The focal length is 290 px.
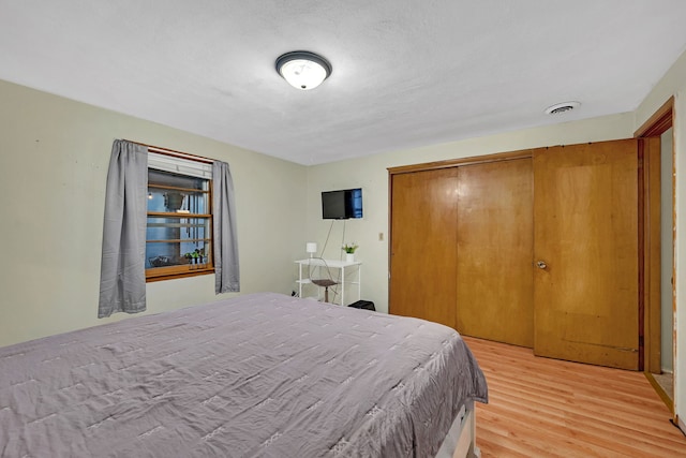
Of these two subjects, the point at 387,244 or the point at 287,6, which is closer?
the point at 287,6

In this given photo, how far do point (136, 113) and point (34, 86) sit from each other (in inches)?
26.4

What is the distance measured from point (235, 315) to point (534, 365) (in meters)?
2.81

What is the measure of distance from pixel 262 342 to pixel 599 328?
3.14 meters

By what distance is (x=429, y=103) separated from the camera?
2541mm

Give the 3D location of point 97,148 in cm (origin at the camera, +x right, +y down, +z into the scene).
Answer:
(-226, -74, 267)

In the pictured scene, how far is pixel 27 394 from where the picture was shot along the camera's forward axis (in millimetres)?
1069

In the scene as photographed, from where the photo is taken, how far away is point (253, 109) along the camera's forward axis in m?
2.69

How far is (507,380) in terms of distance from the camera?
253cm

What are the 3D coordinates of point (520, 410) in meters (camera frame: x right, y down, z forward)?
(1.28, 1.31, 2.10)

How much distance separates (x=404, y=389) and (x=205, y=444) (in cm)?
72

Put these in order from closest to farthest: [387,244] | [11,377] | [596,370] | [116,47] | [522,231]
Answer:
[11,377] → [116,47] → [596,370] → [522,231] → [387,244]

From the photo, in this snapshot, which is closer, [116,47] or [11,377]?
[11,377]

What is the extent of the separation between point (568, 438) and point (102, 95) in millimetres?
4238

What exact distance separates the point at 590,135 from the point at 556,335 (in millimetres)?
2026

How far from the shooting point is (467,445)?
5.29 ft

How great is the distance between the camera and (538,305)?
301 cm

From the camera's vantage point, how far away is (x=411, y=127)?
3.13 meters

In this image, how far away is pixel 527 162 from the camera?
3.25 m

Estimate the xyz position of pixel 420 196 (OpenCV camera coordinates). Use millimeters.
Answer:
(1048, -434, 3914)

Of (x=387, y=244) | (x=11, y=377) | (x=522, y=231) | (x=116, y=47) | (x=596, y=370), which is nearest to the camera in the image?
(x=11, y=377)

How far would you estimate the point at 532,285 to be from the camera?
3.20m

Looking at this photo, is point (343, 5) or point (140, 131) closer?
point (343, 5)
